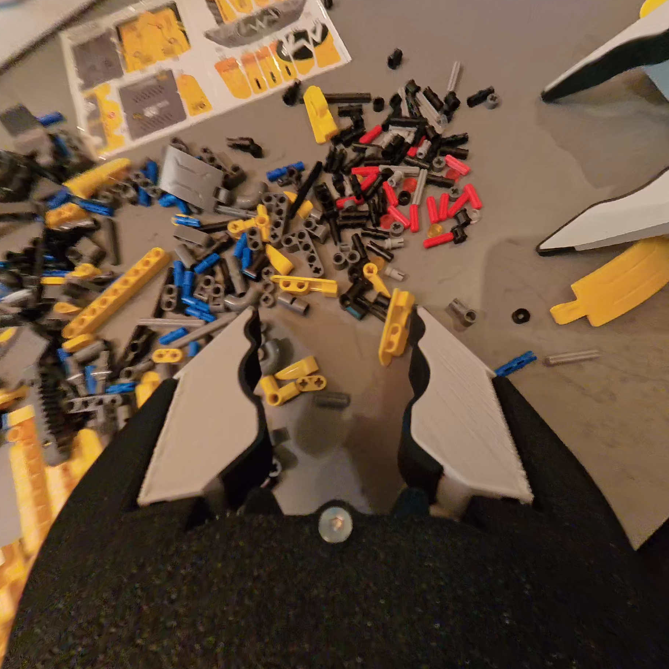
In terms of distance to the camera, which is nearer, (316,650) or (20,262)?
(316,650)

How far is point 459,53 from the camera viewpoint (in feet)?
0.633

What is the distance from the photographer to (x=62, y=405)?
6.16 inches

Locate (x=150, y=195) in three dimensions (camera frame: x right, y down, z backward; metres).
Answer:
(-0.112, -0.085, -0.182)

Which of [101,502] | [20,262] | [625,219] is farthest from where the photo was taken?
[20,262]

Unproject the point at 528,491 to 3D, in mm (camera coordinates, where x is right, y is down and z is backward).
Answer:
(40, 33, -60)

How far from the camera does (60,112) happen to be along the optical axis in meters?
0.215

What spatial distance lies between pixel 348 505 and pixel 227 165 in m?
0.209

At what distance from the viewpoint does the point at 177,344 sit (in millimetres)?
162

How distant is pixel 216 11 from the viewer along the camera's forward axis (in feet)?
0.731

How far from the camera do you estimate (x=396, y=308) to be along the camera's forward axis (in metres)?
0.153

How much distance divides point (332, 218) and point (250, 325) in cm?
8.9

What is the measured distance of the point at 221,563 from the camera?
4.7 cm

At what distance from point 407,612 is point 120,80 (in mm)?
327

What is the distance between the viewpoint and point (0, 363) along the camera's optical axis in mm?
163

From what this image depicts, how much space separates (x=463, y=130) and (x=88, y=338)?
0.251 meters

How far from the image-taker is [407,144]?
0.176m

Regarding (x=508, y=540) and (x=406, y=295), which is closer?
(x=508, y=540)

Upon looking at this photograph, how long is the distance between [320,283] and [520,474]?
0.404ft

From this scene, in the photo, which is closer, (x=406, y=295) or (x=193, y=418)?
(x=193, y=418)

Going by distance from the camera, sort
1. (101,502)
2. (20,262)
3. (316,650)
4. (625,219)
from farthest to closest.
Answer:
(20,262), (625,219), (101,502), (316,650)

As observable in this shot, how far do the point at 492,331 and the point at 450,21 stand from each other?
214mm

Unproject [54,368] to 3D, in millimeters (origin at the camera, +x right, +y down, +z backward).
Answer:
(-152, 19, -162)
